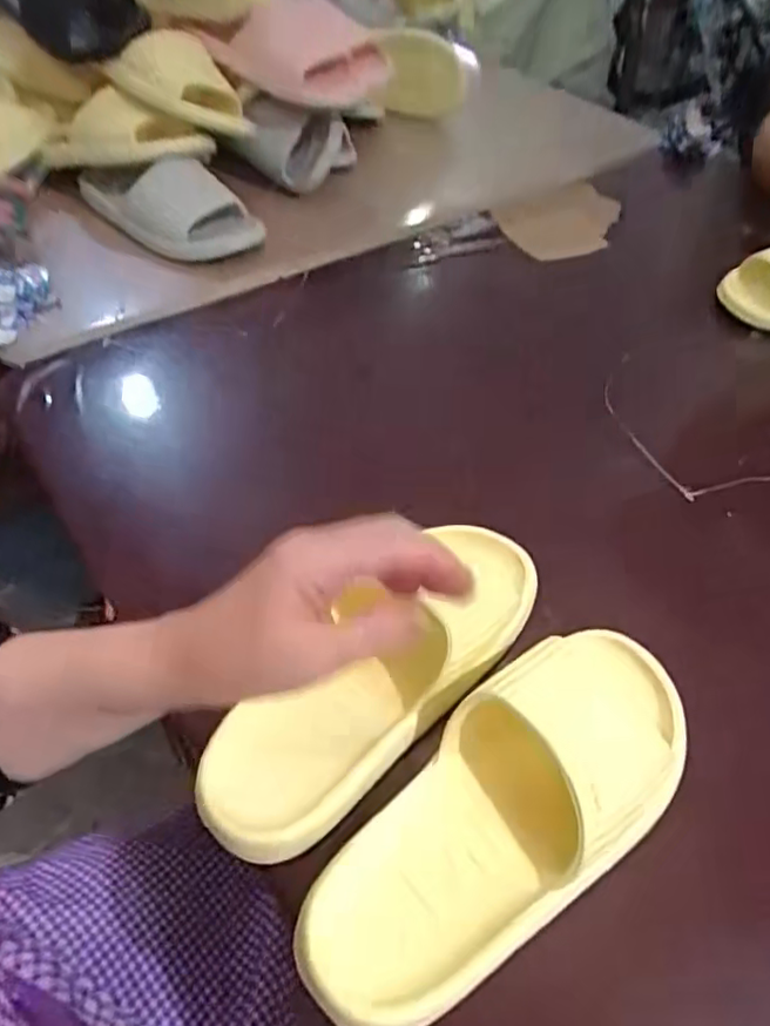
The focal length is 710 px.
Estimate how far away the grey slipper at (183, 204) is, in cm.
77.0
